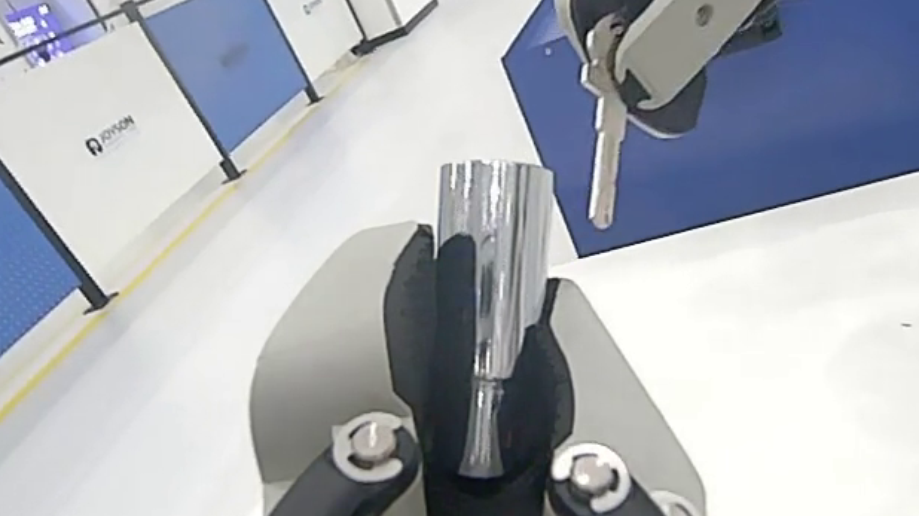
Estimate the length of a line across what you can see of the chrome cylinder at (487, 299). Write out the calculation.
Physical size ~ 4.9 cm
Edges: (475, 477), (498, 159)
Apparent size = sqrt((498 - 475)**2 + (477 - 159)**2) = 319 px
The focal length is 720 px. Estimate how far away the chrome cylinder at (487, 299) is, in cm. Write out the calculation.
Distance from the camera = focal length * physical size / apparent size = 720 * 4.9 / 319 = 11.1 cm
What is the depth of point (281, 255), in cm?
305.3
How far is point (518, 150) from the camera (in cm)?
299.7
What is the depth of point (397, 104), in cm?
453.0
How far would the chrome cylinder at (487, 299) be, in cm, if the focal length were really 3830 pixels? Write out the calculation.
Distance from the camera = focal length * physical size / apparent size = 3830 * 4.9 / 319 = 58.8 cm
